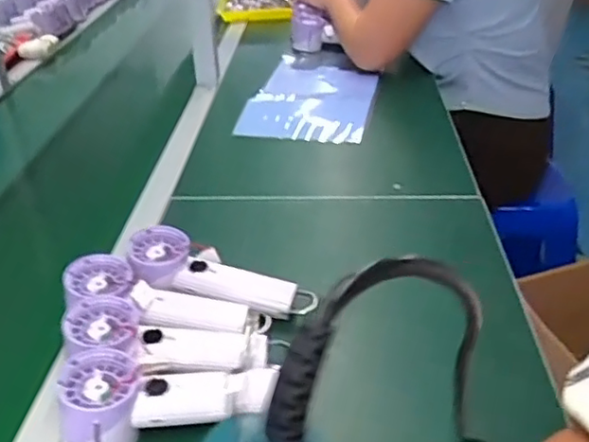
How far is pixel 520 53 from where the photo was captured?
1.04m

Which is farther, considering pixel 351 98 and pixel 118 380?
pixel 351 98

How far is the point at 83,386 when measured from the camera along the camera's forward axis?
47.6 cm

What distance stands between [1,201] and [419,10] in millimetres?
958

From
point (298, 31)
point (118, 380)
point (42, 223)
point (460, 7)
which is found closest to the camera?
point (118, 380)

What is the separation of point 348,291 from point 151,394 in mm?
374

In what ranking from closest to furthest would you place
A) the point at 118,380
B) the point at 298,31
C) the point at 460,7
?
the point at 118,380 → the point at 460,7 → the point at 298,31

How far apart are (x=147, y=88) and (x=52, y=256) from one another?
0.82m

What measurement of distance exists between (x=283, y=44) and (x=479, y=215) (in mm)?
709

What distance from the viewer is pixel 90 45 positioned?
5.291 ft

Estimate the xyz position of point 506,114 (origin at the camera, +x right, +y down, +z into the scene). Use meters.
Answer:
(0.363, -0.186, 1.086)

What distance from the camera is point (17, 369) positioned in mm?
1490

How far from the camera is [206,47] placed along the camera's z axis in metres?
1.11

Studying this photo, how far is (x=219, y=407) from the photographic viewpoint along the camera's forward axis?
1.625 ft

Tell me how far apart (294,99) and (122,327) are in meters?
0.60

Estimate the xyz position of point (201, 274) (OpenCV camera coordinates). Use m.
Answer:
(-0.093, 0.053, 0.611)

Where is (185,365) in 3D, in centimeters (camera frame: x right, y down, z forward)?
(-9.2, 12.1, 52.0)

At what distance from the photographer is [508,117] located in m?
1.09

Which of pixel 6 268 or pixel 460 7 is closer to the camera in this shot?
pixel 460 7

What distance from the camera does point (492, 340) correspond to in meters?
0.56

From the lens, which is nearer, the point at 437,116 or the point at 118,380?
the point at 118,380

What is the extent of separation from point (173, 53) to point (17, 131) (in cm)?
85.7

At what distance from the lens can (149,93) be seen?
204.7cm
